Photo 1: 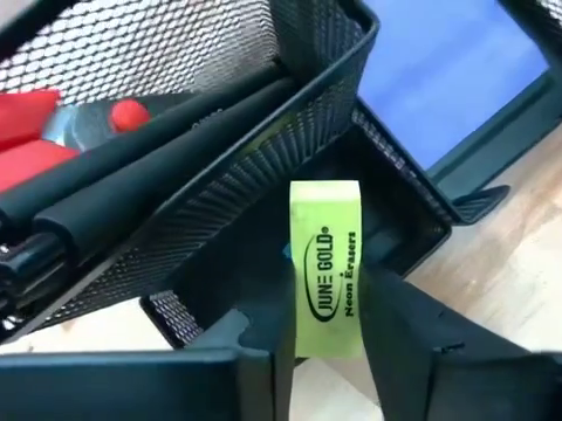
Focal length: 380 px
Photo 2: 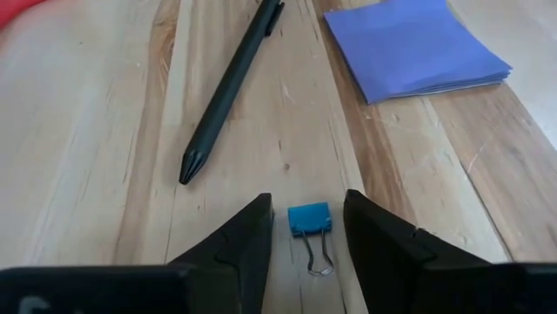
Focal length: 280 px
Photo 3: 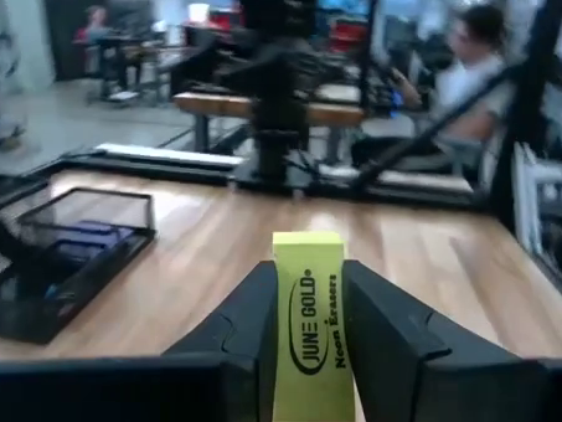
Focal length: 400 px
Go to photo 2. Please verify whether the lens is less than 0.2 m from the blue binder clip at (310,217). Yes.
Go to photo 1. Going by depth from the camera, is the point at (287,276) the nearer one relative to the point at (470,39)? Yes.
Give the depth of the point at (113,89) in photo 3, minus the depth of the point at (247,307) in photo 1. 5.023 m.
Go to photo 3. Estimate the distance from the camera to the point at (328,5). 0.434 m.
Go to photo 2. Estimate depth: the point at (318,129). 0.144 m.
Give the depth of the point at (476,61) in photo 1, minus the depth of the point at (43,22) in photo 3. -4.168 m.
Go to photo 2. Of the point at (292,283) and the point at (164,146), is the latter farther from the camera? Yes.
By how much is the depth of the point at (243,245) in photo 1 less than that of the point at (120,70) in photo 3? 4.862 m.
